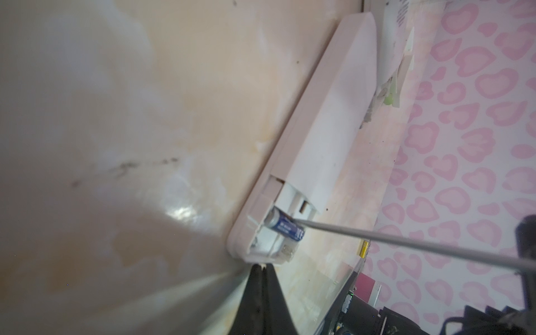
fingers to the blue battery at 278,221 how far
about 32 mm
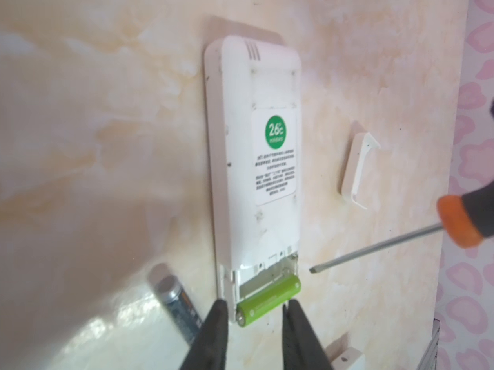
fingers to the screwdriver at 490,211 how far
about 88 mm
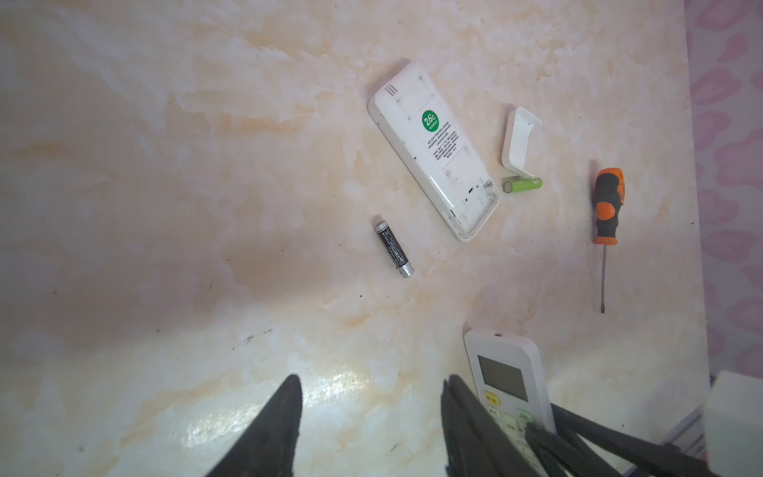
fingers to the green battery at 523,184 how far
about 231 mm
